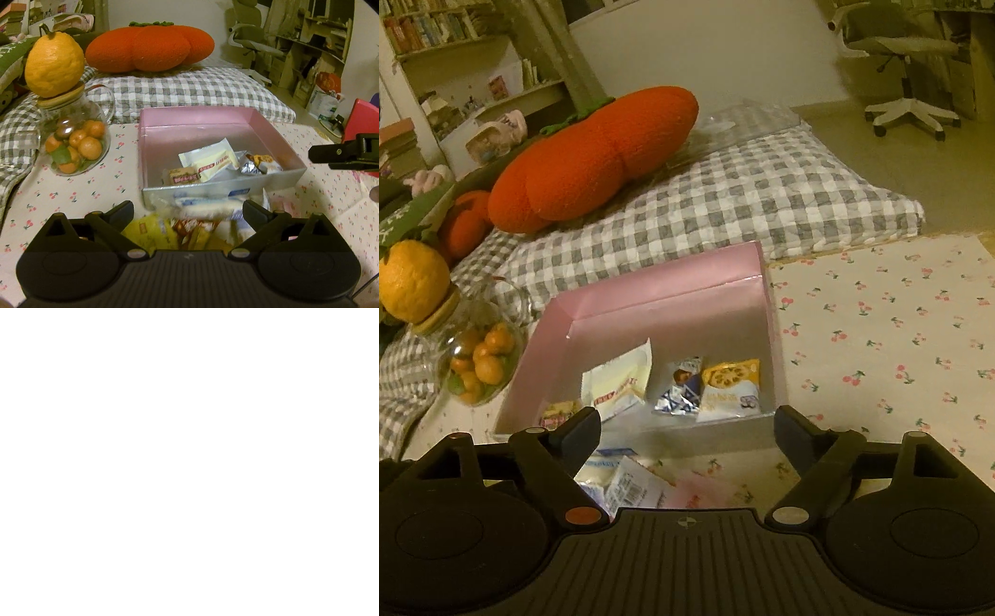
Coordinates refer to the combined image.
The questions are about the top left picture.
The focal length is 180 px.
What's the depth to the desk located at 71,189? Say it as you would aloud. two hundred twenty-three millimetres
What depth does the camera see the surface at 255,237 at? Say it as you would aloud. sixty-nine millimetres
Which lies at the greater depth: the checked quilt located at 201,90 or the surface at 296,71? the surface at 296,71
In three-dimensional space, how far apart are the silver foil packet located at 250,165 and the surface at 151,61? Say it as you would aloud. two hundred ninety-one millimetres
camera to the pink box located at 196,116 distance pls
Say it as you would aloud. three hundred sixty millimetres
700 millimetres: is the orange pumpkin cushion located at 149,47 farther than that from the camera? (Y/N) N
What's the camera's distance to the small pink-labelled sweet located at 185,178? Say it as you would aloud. two hundred thirty-two millimetres
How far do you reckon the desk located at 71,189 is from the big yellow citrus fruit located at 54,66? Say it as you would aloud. one hundred seventy-eight millimetres
